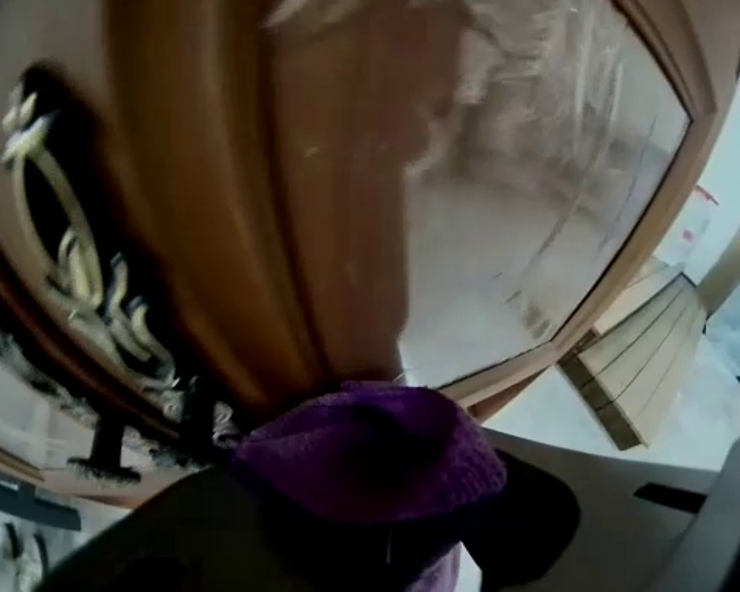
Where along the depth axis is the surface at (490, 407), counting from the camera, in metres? 0.356 meters
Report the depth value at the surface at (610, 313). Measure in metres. 0.500 meters
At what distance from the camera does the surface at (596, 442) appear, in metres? 0.415 meters
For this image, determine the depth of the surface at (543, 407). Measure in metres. 0.517 meters
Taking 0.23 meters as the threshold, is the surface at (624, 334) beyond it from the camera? yes
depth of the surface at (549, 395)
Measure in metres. 0.539 meters
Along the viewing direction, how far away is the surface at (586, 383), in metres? 0.494 meters
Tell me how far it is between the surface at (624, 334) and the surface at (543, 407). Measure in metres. 0.457 meters
